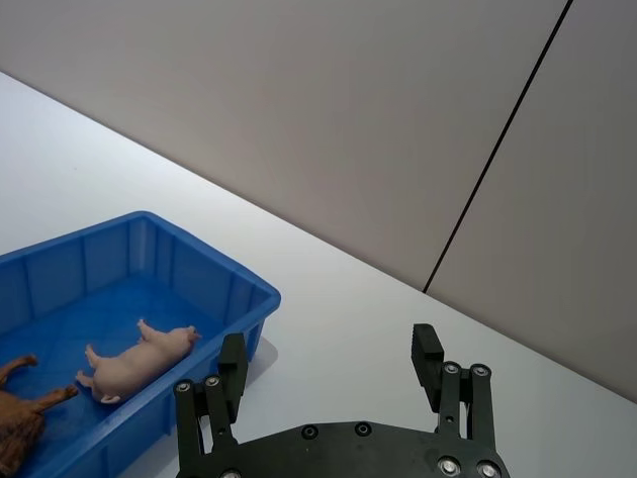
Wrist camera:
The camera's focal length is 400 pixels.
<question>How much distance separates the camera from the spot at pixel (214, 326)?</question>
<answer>38.0 cm</answer>
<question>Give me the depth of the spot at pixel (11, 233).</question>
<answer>43.0 cm</answer>
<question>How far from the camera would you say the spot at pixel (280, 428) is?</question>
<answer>31.3 cm</answer>
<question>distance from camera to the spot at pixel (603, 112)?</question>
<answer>37.6 cm</answer>
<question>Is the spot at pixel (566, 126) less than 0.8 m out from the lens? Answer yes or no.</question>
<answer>yes</answer>
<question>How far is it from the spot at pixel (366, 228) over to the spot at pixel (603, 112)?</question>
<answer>28.8 cm</answer>
